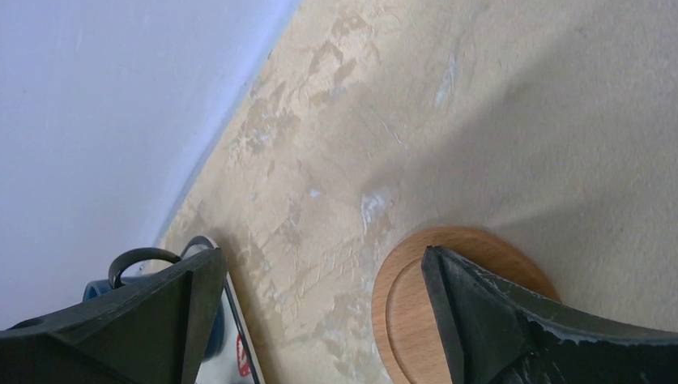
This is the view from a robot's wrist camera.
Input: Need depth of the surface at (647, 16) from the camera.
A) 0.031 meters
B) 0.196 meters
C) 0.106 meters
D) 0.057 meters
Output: C
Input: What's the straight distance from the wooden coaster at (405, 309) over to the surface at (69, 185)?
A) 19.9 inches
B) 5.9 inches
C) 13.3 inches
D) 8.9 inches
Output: C
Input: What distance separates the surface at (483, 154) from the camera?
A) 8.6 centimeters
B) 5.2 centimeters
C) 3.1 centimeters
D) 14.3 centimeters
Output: D
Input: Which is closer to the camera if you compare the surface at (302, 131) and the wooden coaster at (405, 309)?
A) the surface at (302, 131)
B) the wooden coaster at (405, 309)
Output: B
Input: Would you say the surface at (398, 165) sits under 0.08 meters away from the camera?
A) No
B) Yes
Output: A
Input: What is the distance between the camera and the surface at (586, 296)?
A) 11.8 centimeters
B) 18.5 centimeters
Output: A
